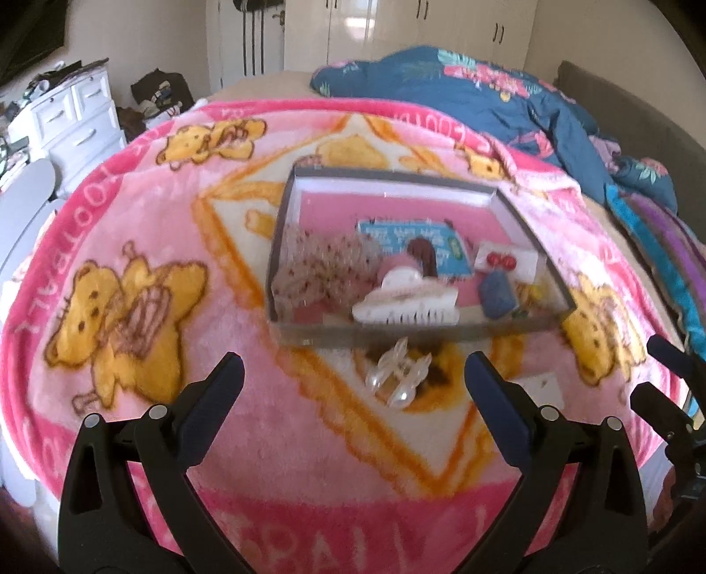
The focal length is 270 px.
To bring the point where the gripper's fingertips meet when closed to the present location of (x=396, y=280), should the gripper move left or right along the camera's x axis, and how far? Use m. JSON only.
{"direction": "right", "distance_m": 0.034}

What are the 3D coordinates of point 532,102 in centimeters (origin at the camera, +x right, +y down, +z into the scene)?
(44.4, -44.3, 45.2)

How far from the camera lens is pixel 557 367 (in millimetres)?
209

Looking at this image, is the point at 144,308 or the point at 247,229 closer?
the point at 144,308

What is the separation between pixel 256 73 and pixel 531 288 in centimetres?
342.5

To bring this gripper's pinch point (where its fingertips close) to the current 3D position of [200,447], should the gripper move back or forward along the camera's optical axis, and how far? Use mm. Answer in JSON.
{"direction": "back", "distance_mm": 68}

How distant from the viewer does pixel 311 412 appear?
0.571 feet

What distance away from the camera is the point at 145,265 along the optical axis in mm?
239

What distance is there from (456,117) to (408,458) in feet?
2.005

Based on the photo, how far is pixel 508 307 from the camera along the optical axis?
0.731 ft

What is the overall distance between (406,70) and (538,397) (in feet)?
2.340

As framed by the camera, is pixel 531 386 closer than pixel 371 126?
Yes

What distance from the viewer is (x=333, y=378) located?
0.637 feet

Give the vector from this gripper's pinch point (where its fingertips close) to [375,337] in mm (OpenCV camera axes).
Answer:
(16, 6, 66)

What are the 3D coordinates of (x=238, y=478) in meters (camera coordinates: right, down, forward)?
(-0.075, 0.130, 0.132)

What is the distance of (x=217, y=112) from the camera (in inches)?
18.94

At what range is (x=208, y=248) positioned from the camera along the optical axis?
0.856 feet

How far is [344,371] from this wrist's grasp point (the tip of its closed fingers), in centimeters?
7.6

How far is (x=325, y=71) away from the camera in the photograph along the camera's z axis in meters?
0.724

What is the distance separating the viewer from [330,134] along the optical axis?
18.90 inches

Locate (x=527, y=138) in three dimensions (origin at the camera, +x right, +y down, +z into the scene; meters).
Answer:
(0.459, -0.377, 0.536)

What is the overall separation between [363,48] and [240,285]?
2.630 meters

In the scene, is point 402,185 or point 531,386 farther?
point 402,185

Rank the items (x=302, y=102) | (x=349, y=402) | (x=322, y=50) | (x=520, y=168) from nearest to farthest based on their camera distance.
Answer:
1. (x=349, y=402)
2. (x=520, y=168)
3. (x=302, y=102)
4. (x=322, y=50)

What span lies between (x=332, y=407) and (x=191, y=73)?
324.3 centimetres

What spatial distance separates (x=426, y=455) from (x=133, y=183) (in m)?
0.513

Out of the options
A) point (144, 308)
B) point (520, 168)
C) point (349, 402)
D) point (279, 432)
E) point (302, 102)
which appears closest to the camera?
point (279, 432)
